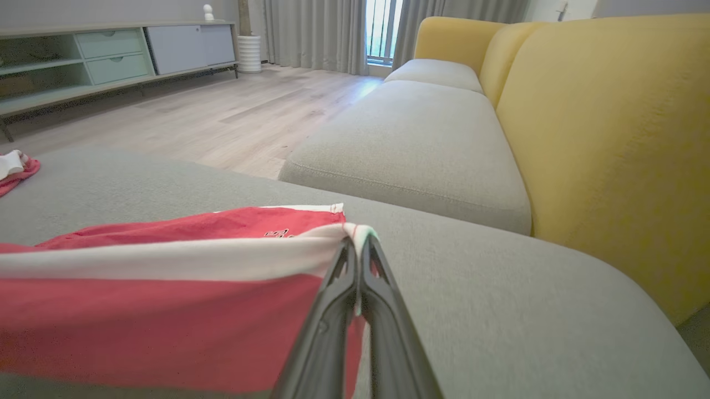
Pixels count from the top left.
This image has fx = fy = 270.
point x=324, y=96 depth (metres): 2.457
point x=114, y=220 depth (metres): 0.334
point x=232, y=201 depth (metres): 0.390
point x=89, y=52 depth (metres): 1.574
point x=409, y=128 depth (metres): 0.757
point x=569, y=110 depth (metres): 0.546
